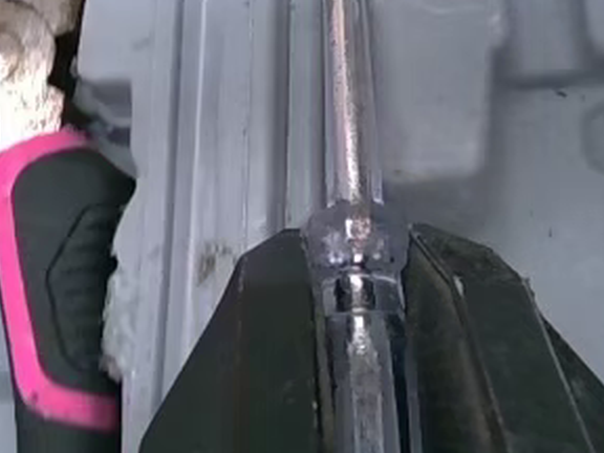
| the spot at x=126, y=292 depth value | 11.5 centimetres |
| the spot at x=22, y=275 depth value | 11.5 centimetres |
| the spot at x=193, y=185 depth value | 11.5 centimetres |
| the spot at x=334, y=217 depth value | 9.6 centimetres |
| the spot at x=416, y=193 depth value | 11.3 centimetres |
